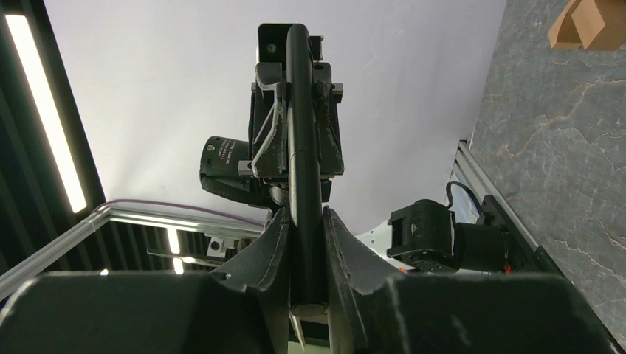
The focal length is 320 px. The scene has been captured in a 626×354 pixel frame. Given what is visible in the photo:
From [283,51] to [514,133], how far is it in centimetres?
35.2

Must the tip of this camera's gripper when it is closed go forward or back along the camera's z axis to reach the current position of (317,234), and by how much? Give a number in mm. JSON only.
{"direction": "back", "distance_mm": 30}

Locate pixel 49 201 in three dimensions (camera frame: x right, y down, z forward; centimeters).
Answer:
(-163.9, 15.2, 197.9)

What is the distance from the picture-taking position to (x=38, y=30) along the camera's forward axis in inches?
68.24

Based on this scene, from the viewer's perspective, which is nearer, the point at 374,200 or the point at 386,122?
the point at 386,122

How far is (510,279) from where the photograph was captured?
0.034m

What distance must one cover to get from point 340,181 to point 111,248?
8.200ft

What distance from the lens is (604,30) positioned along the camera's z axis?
0.264m

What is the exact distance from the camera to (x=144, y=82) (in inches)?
28.93

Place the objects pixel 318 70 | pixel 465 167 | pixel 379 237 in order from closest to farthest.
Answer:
pixel 318 70, pixel 379 237, pixel 465 167

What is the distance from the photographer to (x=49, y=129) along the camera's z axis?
6.133 feet

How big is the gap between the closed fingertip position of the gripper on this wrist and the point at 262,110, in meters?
0.121

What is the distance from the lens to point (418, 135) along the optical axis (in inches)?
27.02

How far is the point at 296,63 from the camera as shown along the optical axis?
6.62 inches

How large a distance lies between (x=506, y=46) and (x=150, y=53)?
697 millimetres

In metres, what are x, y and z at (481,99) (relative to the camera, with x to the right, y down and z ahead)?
(0.311, -0.143, 0.579)

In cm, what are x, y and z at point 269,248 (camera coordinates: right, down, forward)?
(-1.2, 2.1, 9.4)

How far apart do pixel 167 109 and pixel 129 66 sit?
122 mm

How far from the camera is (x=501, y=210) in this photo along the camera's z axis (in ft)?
1.471

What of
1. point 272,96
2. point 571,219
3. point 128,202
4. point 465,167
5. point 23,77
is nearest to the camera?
point 272,96

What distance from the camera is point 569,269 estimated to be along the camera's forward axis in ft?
1.004

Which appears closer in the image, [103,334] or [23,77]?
[103,334]

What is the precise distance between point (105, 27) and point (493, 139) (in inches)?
31.88

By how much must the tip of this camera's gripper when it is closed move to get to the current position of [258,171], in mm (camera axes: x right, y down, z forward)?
(-35, -22, 72)

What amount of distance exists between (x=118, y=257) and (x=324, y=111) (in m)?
3.015

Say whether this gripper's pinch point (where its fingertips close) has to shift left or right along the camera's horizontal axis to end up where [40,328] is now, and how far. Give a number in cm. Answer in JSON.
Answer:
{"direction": "left", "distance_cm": 2.5}

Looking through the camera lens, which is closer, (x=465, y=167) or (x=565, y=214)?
(x=565, y=214)
